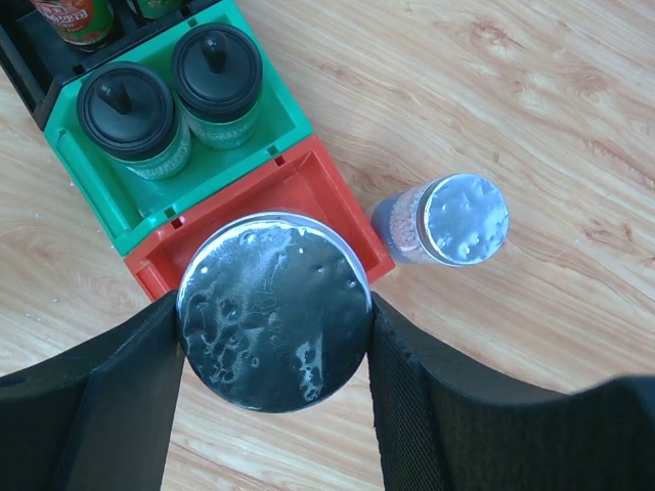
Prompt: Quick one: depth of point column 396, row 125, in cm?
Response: Looks like 42.9 centimetres.

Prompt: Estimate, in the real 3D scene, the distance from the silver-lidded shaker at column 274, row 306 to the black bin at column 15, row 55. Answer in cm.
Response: roughly 34.9 centimetres

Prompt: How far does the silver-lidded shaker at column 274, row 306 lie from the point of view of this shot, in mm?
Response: 122 millimetres, roughly.

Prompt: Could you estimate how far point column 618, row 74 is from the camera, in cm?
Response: I'd say 47.8 centimetres.

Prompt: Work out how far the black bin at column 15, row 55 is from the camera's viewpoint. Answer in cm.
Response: Depth: 32.4 centimetres.

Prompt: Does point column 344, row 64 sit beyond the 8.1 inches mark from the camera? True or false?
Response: True.

